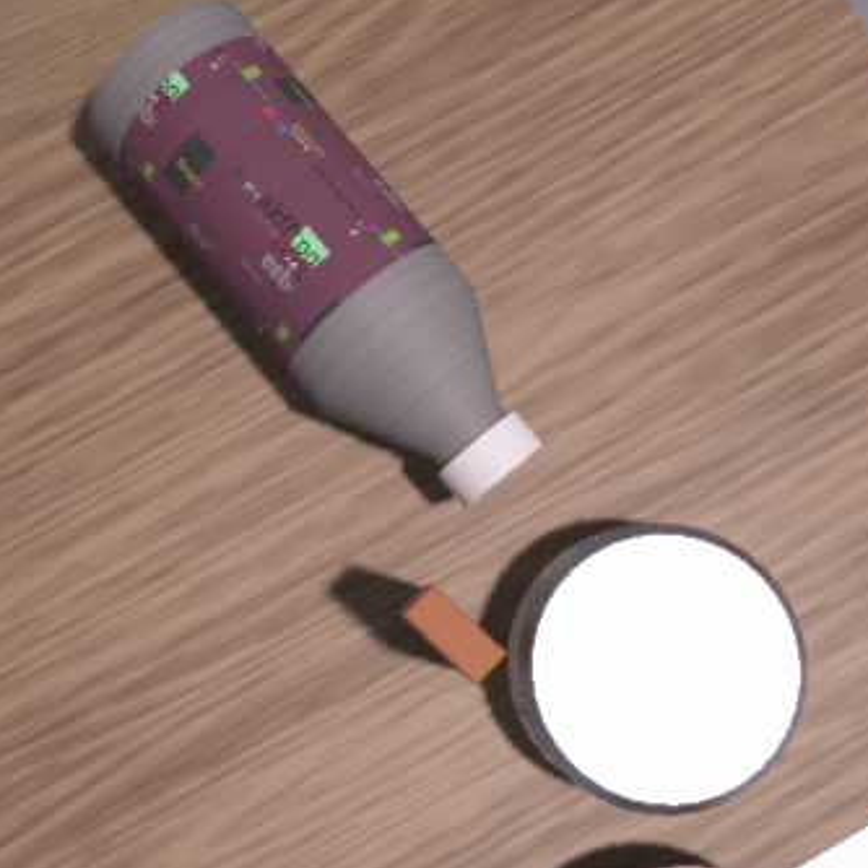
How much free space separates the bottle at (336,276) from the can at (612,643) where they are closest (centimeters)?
3.0 cm
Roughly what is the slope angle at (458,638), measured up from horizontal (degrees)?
0°
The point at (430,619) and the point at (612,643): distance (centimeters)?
6.5 cm
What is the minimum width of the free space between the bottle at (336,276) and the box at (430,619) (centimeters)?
2.6 cm
